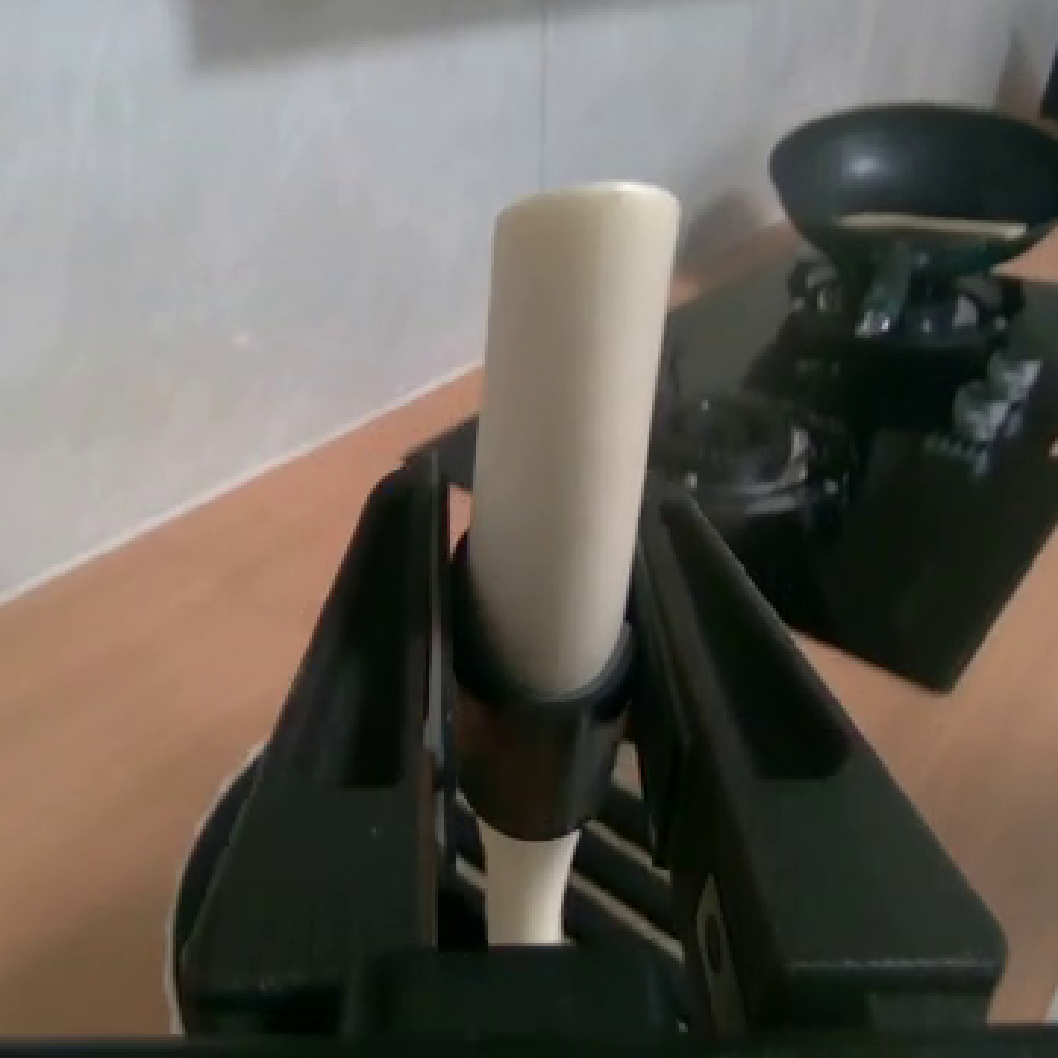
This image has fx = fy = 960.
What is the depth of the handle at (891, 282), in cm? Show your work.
Real size ≈ 7.4 cm
Endpoints: (871, 337), (906, 244)
Size in the image = √((906 − 871)² + (337 − 244)²) = 99 px
Depth = focal length × real size ÷ size in the image = 960 × 7.4 ÷ 99 = 71.8 cm
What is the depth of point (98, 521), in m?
0.664
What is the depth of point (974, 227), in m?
0.759
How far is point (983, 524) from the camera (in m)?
0.573
